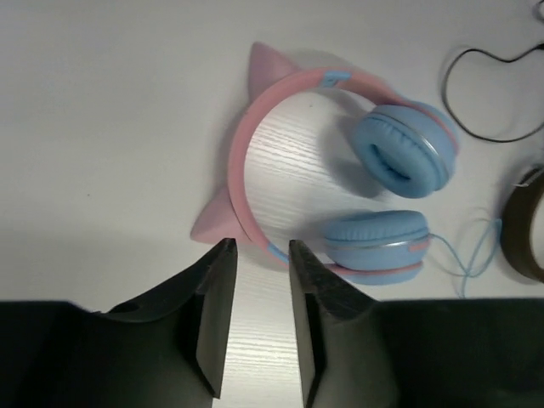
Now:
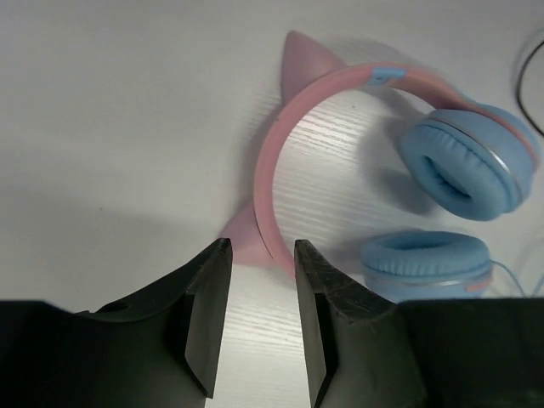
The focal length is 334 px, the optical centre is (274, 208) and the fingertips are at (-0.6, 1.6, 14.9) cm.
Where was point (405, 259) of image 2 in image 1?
[358, 228]
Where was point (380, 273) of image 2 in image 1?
[339, 242]
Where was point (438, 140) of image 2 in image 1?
[379, 127]
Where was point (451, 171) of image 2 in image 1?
[393, 154]
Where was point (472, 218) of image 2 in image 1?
[411, 196]
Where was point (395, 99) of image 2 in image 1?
[344, 100]
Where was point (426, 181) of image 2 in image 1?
[374, 168]
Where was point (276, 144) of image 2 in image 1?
[245, 136]
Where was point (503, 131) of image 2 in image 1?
[431, 121]
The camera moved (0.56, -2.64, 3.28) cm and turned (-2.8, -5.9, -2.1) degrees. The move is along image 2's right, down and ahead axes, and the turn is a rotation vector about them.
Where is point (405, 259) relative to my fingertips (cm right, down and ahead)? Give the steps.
Match in image 1: (358, 228)
Lens distortion: small
With the camera's turn undone = (358, 228) rotated by (2.8, 5.9, 2.1) degrees = (395, 216)
Shift in y = 216 − 259 = -43 px
Pixels from centre = 216 − 208 = 8 px
Depth = (focal length × move down − pixels from centre × move ahead) / shift = (334 × (-2.64) − 8 × 3.28) / (-43) = (-881.76 − 26.24) / (-43) = -908 / (-43) = 21.1 cm
Right of the camera = (x − centre x) × depth / focal length = (405 − 274) × 21.1 / 334 = 8.3 cm
Down from the camera = (y − centre y) × depth / focal length = (259 − 208) × 21.1 / 334 = 3.2 cm
Offset = (right, down, depth) − fingertips = (8.3, 3.2, 21.1) − (-0.6, 1.6, 14.9) = (8.9, 1.6, 6.2) cm
If I closed now, would that point be between the fingertips? no
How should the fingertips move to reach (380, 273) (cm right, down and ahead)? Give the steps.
Match in image 1: (339, 242)
Lens distortion: small
With the camera's turn undone = (339, 242) rotated by (2.8, 5.9, 2.1) degrees = (374, 229)
Shift in y = 229 − 273 = -44 px
Pixels from centre = 229 − 208 = 21 px
Depth = (focal length × move down − pixels from centre × move ahead) / shift = (334 × (-2.64) − 21 × 3.28) / (-44) = (-881.76 − 68.88) / (-44) = -950.64 / (-44) = 21.6 cm
Right of the camera = (x − centre x) × depth / focal length = (380 − 274) × 21.6 / 334 = 6.9 cm
Down from the camera = (y − centre y) × depth / focal length = (273 − 208) × 21.6 / 334 = 4.2 cm
Offset = (right, down, depth) − fingertips = (6.9, 4.2, 21.6) − (-0.6, 1.6, 14.9) = (7.5, 2.6, 6.7) cm
If I closed now, would that point be between the fingertips? no
